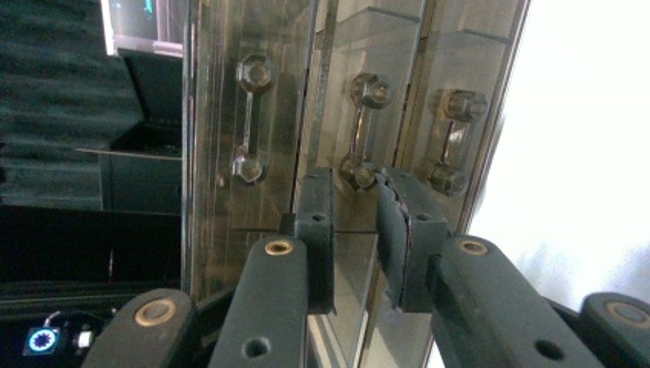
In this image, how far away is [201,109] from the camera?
0.269ft

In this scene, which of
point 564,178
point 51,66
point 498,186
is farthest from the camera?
point 51,66

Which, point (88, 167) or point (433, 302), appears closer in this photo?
point (433, 302)

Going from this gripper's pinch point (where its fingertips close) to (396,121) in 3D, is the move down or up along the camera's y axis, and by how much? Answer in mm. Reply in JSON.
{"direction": "up", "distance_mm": 20}

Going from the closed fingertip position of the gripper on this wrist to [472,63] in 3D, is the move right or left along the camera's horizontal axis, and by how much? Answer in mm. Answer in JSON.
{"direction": "right", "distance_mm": 39}

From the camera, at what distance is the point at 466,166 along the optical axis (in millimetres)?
119

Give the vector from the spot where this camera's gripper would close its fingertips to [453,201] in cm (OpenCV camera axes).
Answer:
(3.6, 0.4, 0.9)

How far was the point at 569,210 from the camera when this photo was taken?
94 millimetres

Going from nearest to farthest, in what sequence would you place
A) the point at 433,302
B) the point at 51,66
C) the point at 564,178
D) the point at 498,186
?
1. the point at 433,302
2. the point at 564,178
3. the point at 498,186
4. the point at 51,66

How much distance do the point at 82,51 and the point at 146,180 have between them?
3.468ft

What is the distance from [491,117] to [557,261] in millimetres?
51

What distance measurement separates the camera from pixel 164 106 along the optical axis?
1355 millimetres

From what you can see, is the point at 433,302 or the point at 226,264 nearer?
the point at 433,302

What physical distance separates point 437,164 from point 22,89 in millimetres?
2152

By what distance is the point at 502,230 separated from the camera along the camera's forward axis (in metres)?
0.116

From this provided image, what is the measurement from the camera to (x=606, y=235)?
0.085 meters

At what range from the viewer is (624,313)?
0.053m

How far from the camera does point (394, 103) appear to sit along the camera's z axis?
96 millimetres

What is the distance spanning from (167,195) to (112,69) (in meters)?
1.001

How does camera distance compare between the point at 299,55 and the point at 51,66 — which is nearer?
the point at 299,55

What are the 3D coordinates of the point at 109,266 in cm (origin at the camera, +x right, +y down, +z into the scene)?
(-67.0, 25.4, 102.7)

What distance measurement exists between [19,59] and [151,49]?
0.894m

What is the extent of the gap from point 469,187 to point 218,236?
0.090m

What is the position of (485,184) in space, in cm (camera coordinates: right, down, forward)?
(6.0, 0.0, 12.4)

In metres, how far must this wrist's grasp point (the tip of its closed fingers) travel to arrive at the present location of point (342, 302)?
0.042

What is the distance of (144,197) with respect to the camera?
42.40 inches

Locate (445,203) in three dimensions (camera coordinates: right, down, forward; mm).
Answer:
(42, 7, 116)
